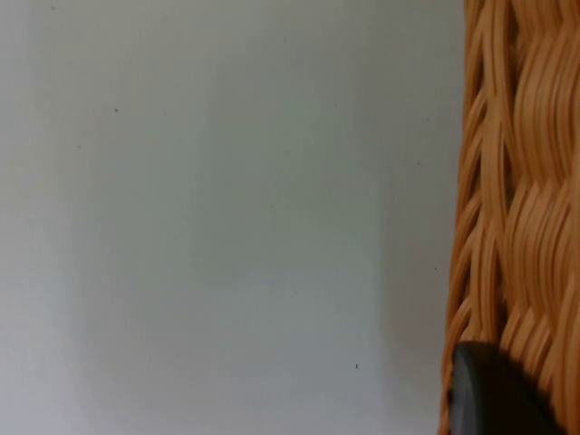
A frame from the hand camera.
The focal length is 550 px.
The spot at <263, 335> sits 256 millimetres from the camera.
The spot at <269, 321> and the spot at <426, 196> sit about 103 millimetres from each other.
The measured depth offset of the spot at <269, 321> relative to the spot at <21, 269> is 43 millimetres.
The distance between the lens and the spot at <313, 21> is 253 millimetres.
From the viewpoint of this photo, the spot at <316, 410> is 270 millimetres away.
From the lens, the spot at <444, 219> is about 291 millimetres away.
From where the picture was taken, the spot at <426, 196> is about 285 millimetres away.
